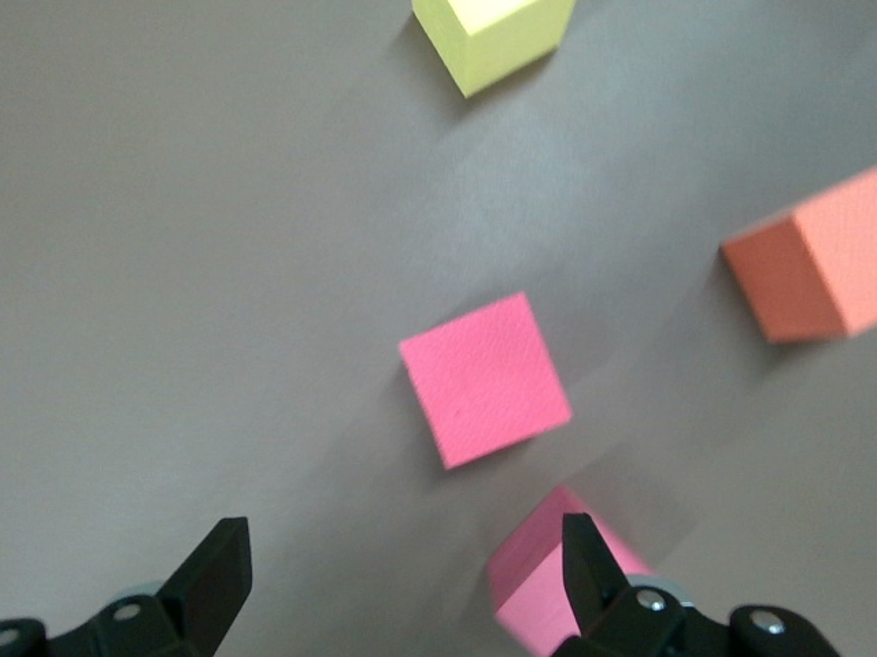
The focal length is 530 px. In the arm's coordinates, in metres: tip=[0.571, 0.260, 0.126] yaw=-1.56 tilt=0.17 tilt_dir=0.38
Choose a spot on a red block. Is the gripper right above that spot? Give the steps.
Red block: pixel (805, 266)
Spot straight below the gripper: (435, 448)
Gap right in the image ≈ 0.174 m
Gap up in the image ≈ 0.090 m
Image right, in the arm's axes = (cos(yaw), sin(yaw)) = (cos(-1.56), sin(-1.56)) = (0.011, -1.000)
Image up, in the arm's axes = (-sin(yaw), cos(yaw)) = (1.000, 0.011)
Move = gap right × image right + gap up × image up = 0.174 × (0.011, -1.000) + 0.090 × (1.000, 0.011) = (0.092, -0.173) m
New position = tip + move = (0.571, 0.260) + (0.092, -0.173) = (0.663, 0.087) m
Length of the move = √(0.092² + (-0.173)²) = 0.196 m
Lined up (within 0.02 m)? 0.196 ≥ 0.02, so no
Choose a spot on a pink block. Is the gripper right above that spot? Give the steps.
Pink block: pixel (483, 375)
Spot straight below the gripper: (435, 448)
Gap right in the image ≈ 0.025 m
Gap up in the image ≈ 0.043 m
Image right, in the arm's axes = (cos(yaw), sin(yaw)) = (cos(-1.56), sin(-1.56)) = (0.011, -1.000)
Image up, in the arm's axes = (-sin(yaw), cos(yaw)) = (1.000, 0.011)
Move = gap right × image right + gap up × image up = 0.025 × (0.011, -1.000) + 0.043 × (1.000, 0.011) = (0.043, -0.025) m
New position = tip + move = (0.571, 0.260) + (0.043, -0.025) = (0.614, 0.235) m
Length of the move = √(0.043² + (-0.025)²) = 0.050 m
Lined up (within 0.02 m)? 0.050 ≥ 0.02, so no
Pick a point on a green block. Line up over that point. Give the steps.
Green block: pixel (485, 40)
Spot straight below the gripper: (435, 448)
Gap right in the image ≈ 0.029 m
Gap up in the image ≈ 0.201 m
Image right, in the arm's axes = (cos(yaw), sin(yaw)) = (cos(-1.56), sin(-1.56)) = (0.011, -1.000)
Image up, in the arm's axes = (-sin(yaw), cos(yaw)) = (1.000, 0.011)
Move = gap right × image right + gap up × image up = 0.029 × (0.011, -1.000) + 0.201 × (1.000, 0.011) = (0.201, -0.027) m
New position = tip + move = (0.571, 0.260) + (0.201, -0.027) = (0.772, 0.233) m
Length of the move = √(0.201² + (-0.027)²) = 0.203 m
Lined up before moving (within 0.02 m)? 0.203 ≥ 0.02, so no
